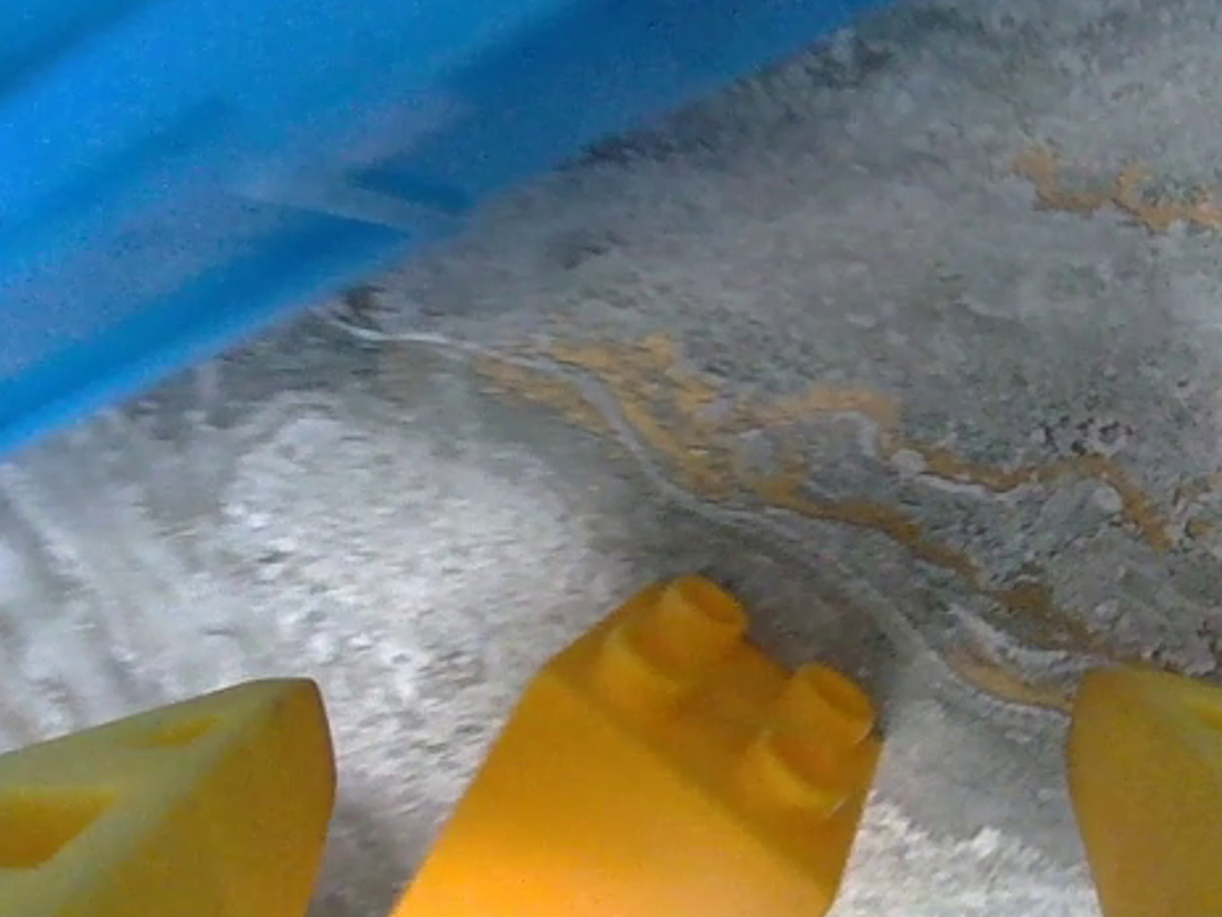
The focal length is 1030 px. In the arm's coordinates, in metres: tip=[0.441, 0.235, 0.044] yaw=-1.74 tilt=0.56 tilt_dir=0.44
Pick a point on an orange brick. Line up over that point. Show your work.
Orange brick: pixel (638, 839)
Spot straight below the gripper: (702, 725)
Error right in the picture ~ -0.004 m
Error up in the picture ~ -0.009 m
Picture right, in the arm's axes = (cos(yaw), sin(yaw)) = (cos(-1.74), sin(-1.74)) = (-0.168, -0.986)
Picture up, in the arm's axes = (-sin(yaw), cos(yaw)) = (0.986, -0.168)
Move = error right * picture right + error up * picture up = -0.004 * (-0.168, -0.986) + (-0.009) * (0.986, -0.168) = (-0.008, 0.005) m
Target = tip + move = (0.441, 0.235) + (-0.008, 0.005) = (0.433, 0.240) m
Distance to move = sqrt((-0.008)**2 + 0.005**2) = 0.009 m
Already lined up (within 0.02 m)? 0.009 < 0.02, so yes
